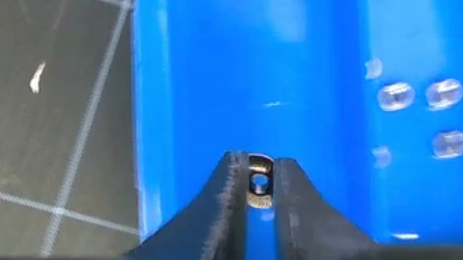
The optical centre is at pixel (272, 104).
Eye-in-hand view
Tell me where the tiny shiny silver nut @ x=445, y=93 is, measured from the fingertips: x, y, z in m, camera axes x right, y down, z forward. (0.095, -0.024, 0.144)
